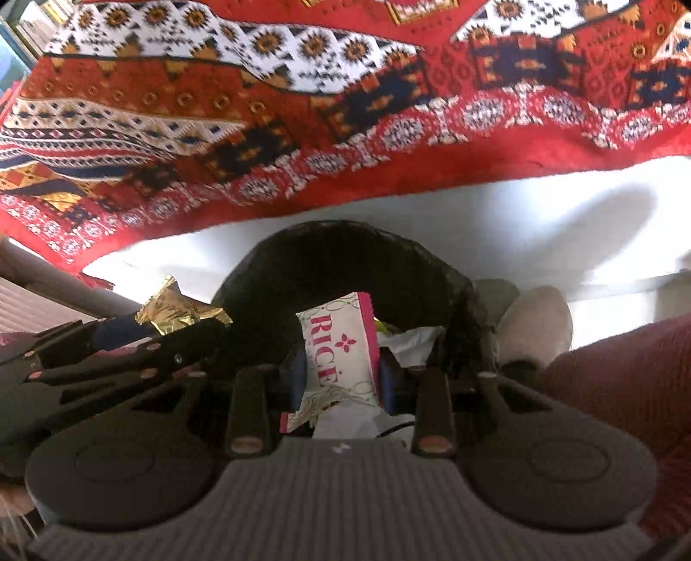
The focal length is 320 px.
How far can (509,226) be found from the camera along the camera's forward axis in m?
0.278

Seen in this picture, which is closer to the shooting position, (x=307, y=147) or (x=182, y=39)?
(x=182, y=39)

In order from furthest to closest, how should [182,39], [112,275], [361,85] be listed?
[112,275], [361,85], [182,39]

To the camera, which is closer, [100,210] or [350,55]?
[350,55]

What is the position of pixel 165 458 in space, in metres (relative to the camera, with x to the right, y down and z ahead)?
(-0.033, 0.034, 0.046)

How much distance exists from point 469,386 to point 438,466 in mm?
36

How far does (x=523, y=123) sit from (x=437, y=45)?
0.073 m

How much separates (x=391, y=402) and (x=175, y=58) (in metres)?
0.179

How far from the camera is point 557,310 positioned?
373 millimetres

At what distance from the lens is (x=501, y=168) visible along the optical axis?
186mm

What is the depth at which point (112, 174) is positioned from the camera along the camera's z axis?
0.640ft

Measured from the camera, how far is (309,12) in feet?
0.339

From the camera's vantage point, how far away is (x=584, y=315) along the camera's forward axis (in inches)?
17.56

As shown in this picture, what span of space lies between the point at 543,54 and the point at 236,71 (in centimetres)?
15.4

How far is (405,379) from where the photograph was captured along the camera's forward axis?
93mm

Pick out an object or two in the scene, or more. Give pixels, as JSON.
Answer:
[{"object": "gold wrapper", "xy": [173, 304]}, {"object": "black-lined trash bin", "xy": [346, 242]}]

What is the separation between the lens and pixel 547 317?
0.367m

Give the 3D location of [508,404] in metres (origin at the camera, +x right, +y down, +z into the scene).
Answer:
(0.044, 0.034, 0.072)
